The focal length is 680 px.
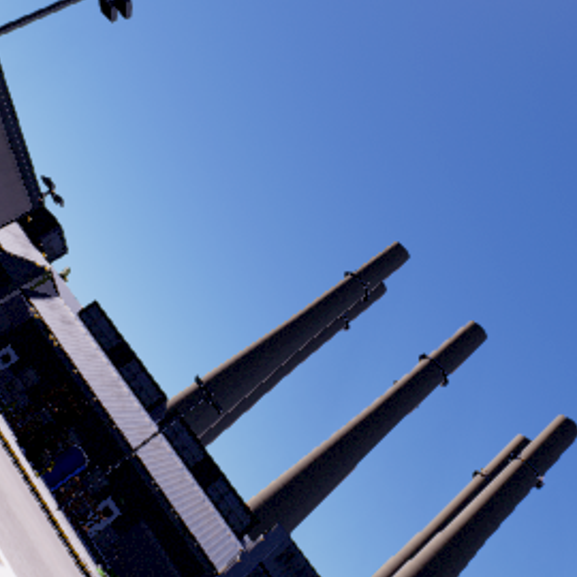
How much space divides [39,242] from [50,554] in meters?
32.5

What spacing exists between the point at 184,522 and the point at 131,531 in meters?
7.27

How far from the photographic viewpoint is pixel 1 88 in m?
8.96

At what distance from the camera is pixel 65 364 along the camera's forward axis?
54622mm

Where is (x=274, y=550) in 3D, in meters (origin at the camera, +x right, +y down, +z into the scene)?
(-1.08, 15.90, 45.04)

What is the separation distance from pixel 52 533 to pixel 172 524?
22779mm

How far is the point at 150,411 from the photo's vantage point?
57324mm

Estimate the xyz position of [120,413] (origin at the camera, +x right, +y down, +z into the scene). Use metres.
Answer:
(-12.15, 8.55, 49.74)

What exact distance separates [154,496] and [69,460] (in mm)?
8068

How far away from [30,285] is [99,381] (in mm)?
8862

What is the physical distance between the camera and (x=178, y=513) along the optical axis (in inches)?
1812

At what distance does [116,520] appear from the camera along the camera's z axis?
5101 cm

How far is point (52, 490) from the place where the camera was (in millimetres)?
46366

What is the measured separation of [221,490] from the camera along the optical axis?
56044 millimetres

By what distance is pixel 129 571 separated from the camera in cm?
5018

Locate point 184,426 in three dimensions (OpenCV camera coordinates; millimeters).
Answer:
(-8691, 10810, 57318)

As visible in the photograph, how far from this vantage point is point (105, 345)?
59.0 m
